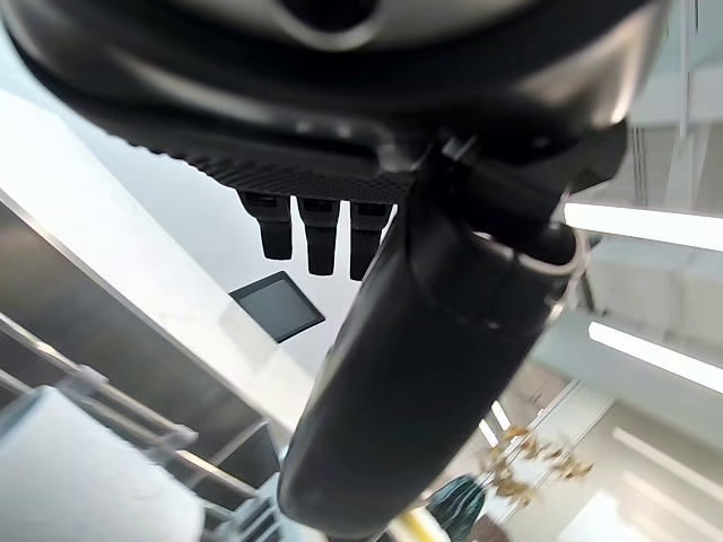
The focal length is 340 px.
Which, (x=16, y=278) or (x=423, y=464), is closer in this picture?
(x=423, y=464)

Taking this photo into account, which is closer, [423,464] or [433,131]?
[433,131]

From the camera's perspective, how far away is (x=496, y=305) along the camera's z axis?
5.6 centimetres

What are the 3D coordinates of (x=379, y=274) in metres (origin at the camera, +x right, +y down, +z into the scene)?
(0.000, -0.002, 0.065)

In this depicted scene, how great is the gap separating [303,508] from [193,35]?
103 mm

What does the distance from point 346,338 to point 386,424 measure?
0.019m

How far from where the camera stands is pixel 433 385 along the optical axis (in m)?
0.065

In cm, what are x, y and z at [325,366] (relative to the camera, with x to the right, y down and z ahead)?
(-1.2, 2.0, 8.1)

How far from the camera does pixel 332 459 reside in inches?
3.12

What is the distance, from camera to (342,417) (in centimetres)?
7.3

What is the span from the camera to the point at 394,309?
6.1 centimetres

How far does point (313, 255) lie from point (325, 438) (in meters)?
0.094

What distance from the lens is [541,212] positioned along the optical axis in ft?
0.181

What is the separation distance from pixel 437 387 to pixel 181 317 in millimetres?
585

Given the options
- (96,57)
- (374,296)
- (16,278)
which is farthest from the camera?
(16,278)

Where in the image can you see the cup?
(57, 475)

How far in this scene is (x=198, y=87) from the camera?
0.046 m

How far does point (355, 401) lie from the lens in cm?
7.0
